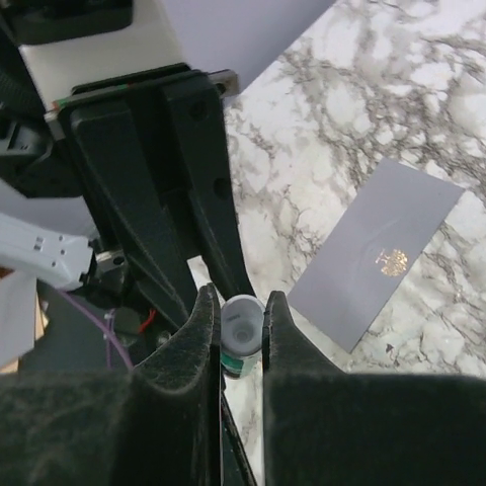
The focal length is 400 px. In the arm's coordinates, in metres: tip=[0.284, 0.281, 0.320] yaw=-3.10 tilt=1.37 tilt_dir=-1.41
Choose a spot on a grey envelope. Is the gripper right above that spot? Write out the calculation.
Grey envelope: pixel (385, 228)
Spot straight below the gripper: (428, 386)
Gap right in the picture ≈ -0.016 m
Gap up in the picture ≈ 0.179 m
Picture right, in the arm's axes = (cos(yaw), sin(yaw)) = (cos(-3.10), sin(-3.10)) = (-0.999, -0.042)
Picture up, in the arm's axes = (-sin(yaw), cos(yaw)) = (0.042, -0.999)
Move = gap right × picture right + gap up × picture up = -0.016 × (-0.999, -0.042) + 0.179 × (0.042, -0.999) = (0.024, -0.178) m
Target = tip + move = (0.284, 0.281) + (0.024, -0.178) = (0.308, 0.103) m
Length of the move = √(0.024² + (-0.178)²) = 0.180 m
Lined up (within 0.02 m)? 0.180 ≥ 0.02, so no
